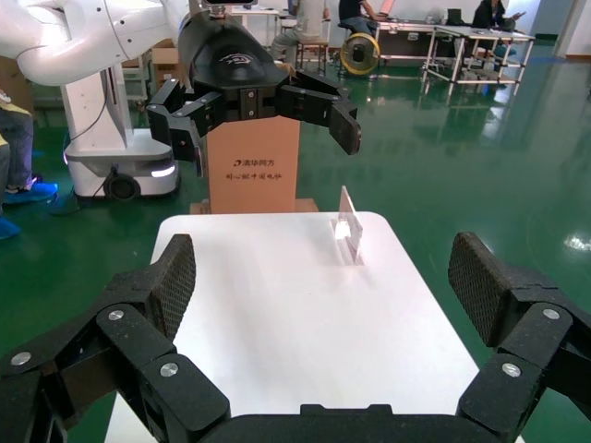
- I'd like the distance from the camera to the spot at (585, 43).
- approx. 5.69 m
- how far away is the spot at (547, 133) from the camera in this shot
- approx. 3.78 m
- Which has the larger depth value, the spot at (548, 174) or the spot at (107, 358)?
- the spot at (548, 174)
